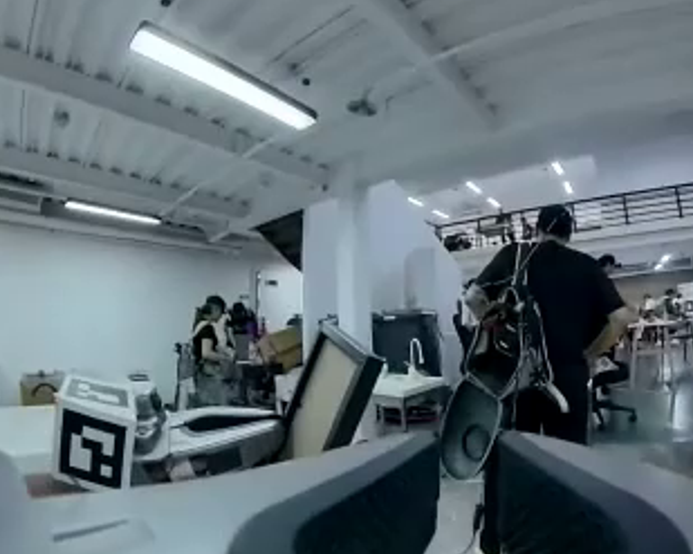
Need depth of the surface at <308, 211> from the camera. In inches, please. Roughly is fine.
I'd estimate 168 inches.
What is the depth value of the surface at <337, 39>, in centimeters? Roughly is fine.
Maybe 187 centimeters.
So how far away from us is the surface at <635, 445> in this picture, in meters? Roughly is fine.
Close to 1.53 meters.
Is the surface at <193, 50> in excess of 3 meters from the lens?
No.
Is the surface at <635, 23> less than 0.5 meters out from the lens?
No.
